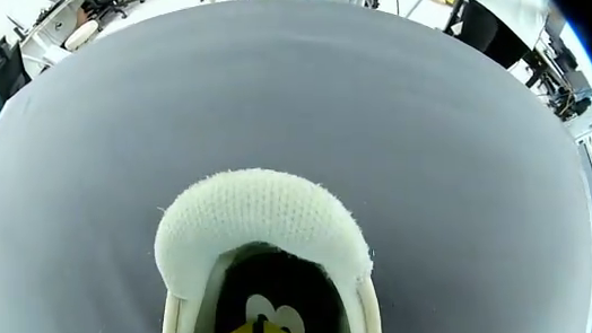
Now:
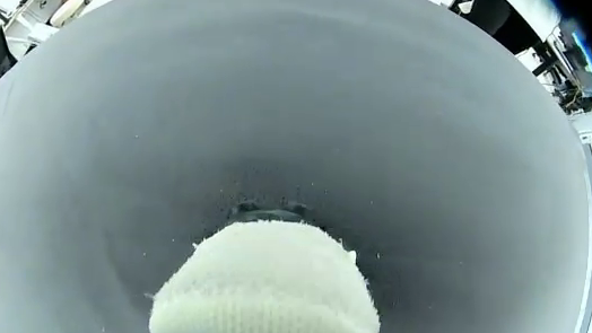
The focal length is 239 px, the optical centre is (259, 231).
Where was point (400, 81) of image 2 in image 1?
[391, 99]
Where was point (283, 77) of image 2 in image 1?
[281, 101]
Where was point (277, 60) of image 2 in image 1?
[276, 86]
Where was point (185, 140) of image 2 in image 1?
[191, 160]
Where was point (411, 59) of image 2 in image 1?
[401, 78]
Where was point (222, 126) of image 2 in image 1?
[225, 148]
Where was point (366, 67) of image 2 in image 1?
[358, 88]
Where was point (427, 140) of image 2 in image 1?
[420, 152]
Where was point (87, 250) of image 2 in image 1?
[94, 262]
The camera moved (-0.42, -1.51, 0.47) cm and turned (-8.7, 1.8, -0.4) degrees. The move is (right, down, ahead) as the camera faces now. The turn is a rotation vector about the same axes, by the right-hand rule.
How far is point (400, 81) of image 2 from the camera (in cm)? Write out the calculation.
Same point in image 1: (391, 99)
Lens distortion: too large to triangulate
Estimated depth ≈ 14.1 cm
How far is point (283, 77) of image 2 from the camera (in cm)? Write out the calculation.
Same point in image 1: (281, 101)
Lens distortion: too large to triangulate
Estimated depth ≈ 14.9 cm
